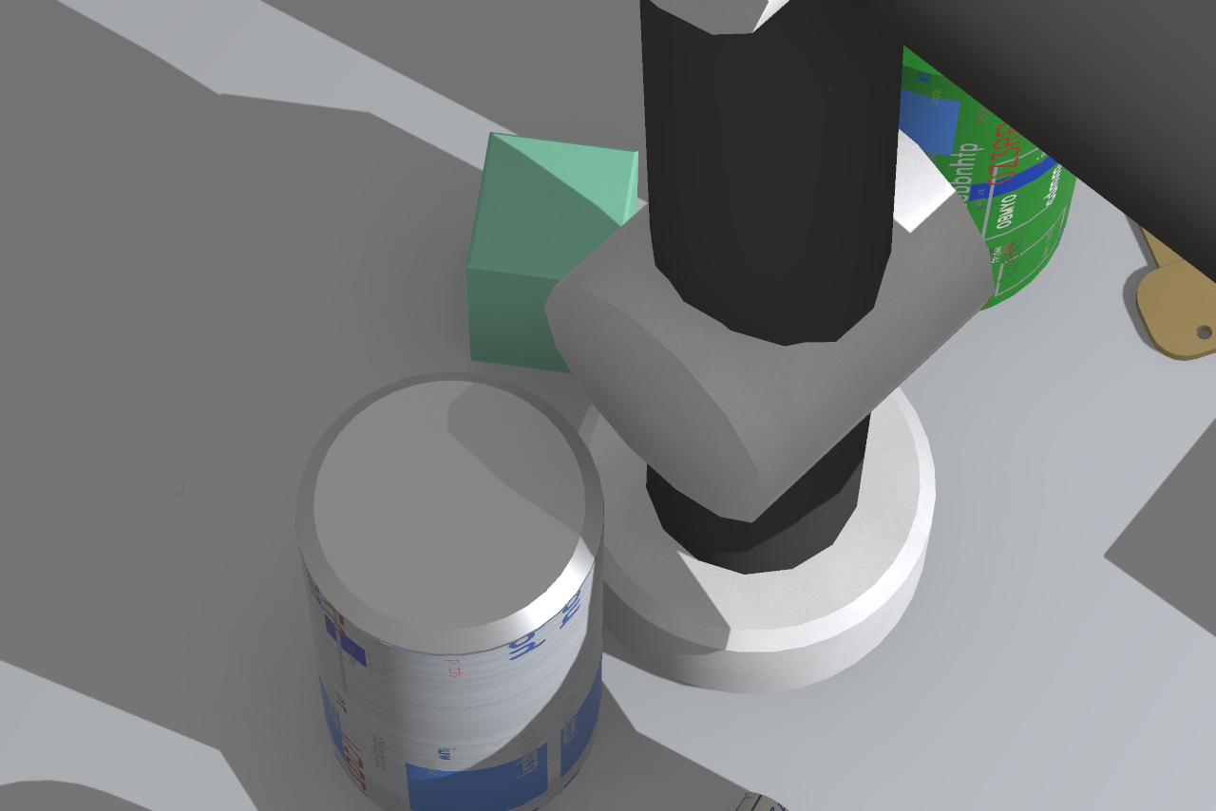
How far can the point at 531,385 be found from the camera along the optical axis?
104.9 centimetres

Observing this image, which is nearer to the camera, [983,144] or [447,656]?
[447,656]

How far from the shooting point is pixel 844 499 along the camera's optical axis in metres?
0.975

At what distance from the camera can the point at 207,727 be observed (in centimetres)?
101.0

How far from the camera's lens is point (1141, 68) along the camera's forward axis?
2.372 feet

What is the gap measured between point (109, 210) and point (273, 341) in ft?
0.184

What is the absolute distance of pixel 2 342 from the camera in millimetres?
1053

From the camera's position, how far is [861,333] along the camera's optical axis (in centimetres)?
89.0

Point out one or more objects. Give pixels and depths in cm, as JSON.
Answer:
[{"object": "key", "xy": [1176, 305], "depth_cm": 105.6}]

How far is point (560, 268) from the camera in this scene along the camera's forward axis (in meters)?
1.003

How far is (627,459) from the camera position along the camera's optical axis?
100.2cm

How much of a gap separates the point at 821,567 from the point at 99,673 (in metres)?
0.176

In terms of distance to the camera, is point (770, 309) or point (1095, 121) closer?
point (1095, 121)

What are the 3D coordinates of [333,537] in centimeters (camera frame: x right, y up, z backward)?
(-5.8, -2.8, -89.9)

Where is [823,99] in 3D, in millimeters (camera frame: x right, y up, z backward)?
(41, 58, -797)

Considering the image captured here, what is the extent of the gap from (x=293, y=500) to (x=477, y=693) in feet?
0.446

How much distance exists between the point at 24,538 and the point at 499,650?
18.2cm

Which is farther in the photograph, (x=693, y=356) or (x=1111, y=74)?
(x=693, y=356)
